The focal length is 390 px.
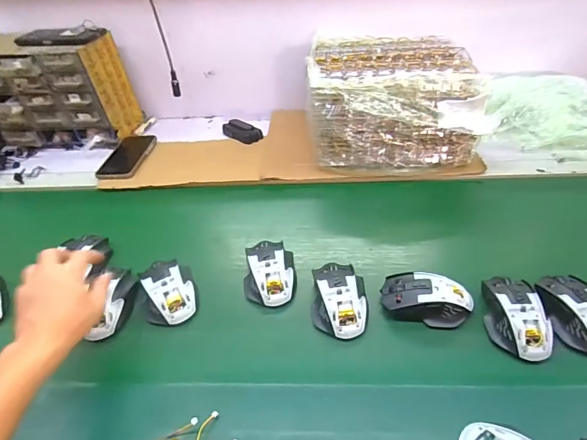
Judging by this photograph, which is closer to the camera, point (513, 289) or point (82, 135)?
point (513, 289)

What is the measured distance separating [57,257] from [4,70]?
1.775 feet

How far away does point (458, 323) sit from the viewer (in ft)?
1.603

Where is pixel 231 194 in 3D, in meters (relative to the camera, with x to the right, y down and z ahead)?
(-0.124, -0.051, 0.793)

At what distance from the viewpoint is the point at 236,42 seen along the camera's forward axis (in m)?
0.898

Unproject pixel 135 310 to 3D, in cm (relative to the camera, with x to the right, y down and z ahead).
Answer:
(-21.8, 12.6, 54.8)

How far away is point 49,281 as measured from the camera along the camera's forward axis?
0.438 meters

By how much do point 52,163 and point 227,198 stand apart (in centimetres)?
41.1

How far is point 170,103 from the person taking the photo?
0.981m

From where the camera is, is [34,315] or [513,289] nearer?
[34,315]

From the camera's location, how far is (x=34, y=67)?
0.774m

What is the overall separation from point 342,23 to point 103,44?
1.810 ft

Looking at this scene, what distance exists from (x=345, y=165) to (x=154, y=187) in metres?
0.384

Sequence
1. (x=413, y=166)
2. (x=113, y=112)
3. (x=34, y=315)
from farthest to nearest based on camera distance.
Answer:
1. (x=113, y=112)
2. (x=413, y=166)
3. (x=34, y=315)

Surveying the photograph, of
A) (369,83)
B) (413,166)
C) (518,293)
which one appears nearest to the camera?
(518,293)

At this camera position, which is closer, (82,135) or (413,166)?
(413,166)

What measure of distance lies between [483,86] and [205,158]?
557 millimetres

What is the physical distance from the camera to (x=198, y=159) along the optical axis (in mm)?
842

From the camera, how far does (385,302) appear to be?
0.508 m

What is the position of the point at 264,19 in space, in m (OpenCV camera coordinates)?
(-0.064, -0.461, 0.892)

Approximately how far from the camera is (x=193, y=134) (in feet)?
3.051

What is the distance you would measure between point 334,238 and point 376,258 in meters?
0.079

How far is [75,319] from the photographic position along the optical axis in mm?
409
